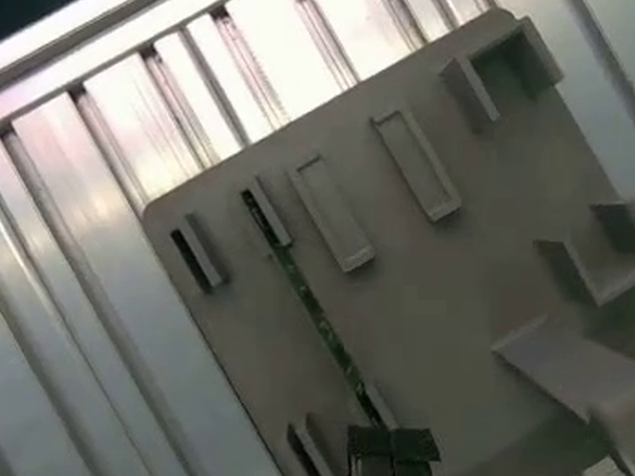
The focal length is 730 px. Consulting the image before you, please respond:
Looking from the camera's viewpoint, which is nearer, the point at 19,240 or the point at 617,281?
the point at 617,281

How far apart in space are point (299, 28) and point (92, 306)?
0.556ft

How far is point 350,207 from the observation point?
0.35m

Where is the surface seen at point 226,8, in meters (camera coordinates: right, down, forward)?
(-0.045, -0.114, 0.354)

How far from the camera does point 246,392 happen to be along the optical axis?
355 millimetres

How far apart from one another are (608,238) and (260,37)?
0.643 ft

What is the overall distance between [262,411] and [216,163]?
121mm

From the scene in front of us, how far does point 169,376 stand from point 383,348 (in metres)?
0.10

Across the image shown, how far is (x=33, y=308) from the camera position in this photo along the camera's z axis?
36.0 centimetres

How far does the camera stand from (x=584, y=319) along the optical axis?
1.152 ft

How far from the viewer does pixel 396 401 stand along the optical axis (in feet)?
1.16

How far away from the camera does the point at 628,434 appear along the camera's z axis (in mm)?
216

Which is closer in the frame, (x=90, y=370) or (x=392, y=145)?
(x=392, y=145)

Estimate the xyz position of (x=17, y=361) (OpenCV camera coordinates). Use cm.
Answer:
(-14.5, 5.9, 36.0)

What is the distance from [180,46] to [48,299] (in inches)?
5.48

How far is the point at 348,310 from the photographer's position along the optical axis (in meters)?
0.35

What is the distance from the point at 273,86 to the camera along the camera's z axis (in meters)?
0.35

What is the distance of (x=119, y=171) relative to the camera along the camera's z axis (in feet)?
1.17

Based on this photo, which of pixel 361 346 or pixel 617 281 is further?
pixel 361 346

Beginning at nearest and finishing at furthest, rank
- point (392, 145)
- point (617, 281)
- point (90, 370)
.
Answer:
point (617, 281), point (392, 145), point (90, 370)

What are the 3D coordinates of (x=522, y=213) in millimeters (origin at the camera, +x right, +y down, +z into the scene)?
(99, -12, 349)

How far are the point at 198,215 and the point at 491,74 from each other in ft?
0.52

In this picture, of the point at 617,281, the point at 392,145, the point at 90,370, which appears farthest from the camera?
the point at 90,370
